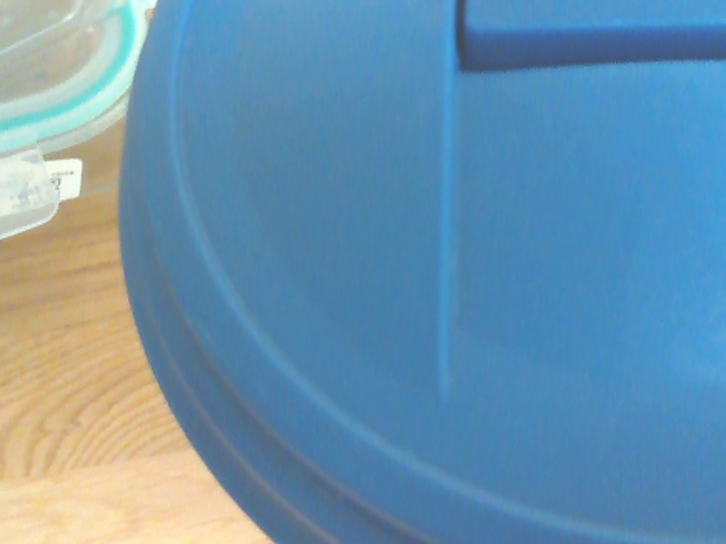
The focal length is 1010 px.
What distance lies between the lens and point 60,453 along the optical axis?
0.326m

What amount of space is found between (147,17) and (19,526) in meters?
0.165

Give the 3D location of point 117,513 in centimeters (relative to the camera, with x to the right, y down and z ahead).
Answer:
(-7.5, 7.4, 31.6)

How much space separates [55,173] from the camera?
33.3 cm

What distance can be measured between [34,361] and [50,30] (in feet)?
0.355

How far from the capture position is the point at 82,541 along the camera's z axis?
1.025 ft

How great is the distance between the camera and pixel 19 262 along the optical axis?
36.0 cm

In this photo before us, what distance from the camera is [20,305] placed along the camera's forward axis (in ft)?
1.154

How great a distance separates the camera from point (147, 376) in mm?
336

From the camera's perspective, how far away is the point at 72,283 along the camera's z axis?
35.5 centimetres

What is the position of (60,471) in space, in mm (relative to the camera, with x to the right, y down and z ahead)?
(-94, 63, 323)

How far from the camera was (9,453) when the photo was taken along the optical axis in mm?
328

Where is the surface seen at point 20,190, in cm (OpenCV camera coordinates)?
(-10.8, -2.6, 32.4)

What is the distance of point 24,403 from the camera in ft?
1.100
